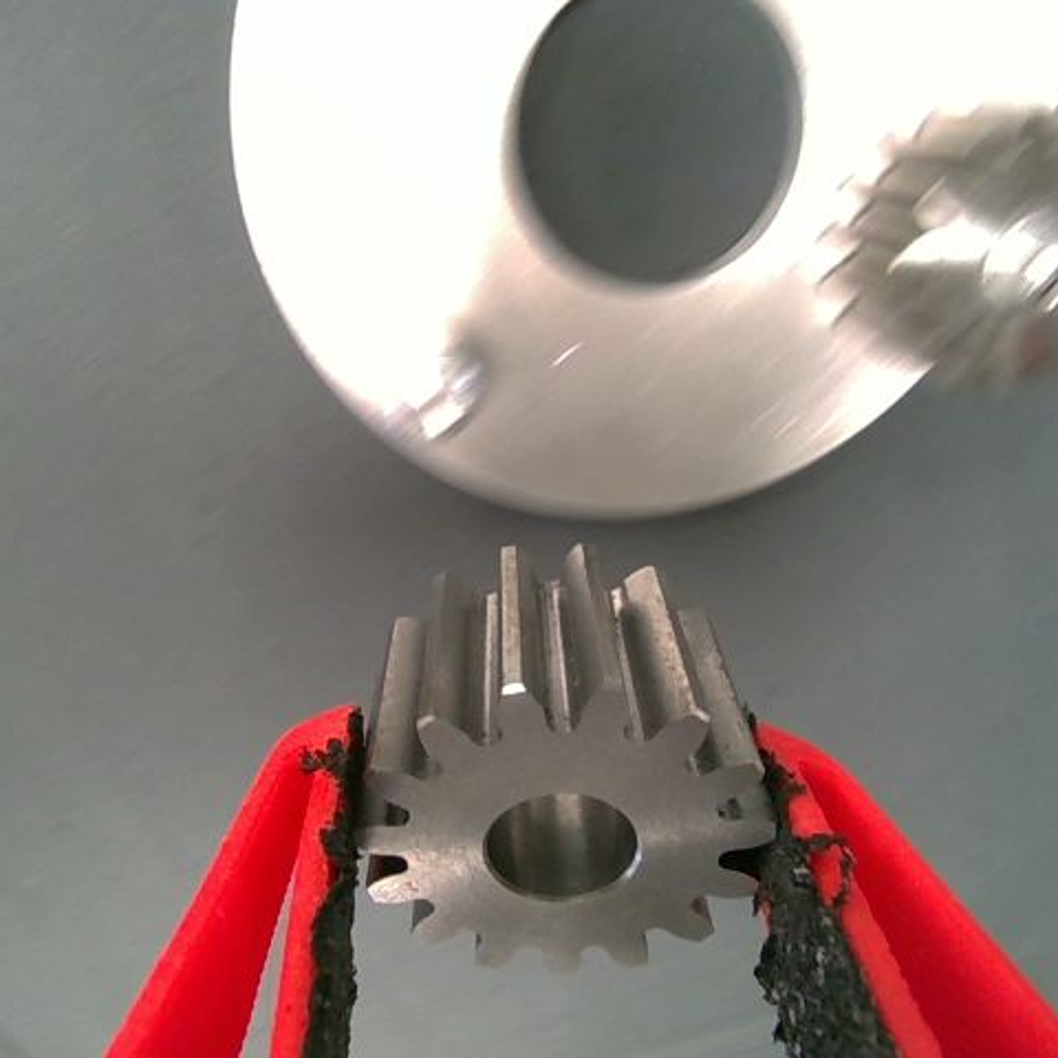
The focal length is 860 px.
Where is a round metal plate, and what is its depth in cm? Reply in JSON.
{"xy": [558, 386], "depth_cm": 16.2}
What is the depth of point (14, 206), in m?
0.148
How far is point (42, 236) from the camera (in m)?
0.150
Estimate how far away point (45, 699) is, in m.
0.195
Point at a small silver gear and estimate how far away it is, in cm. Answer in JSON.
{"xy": [565, 765], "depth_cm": 8.0}
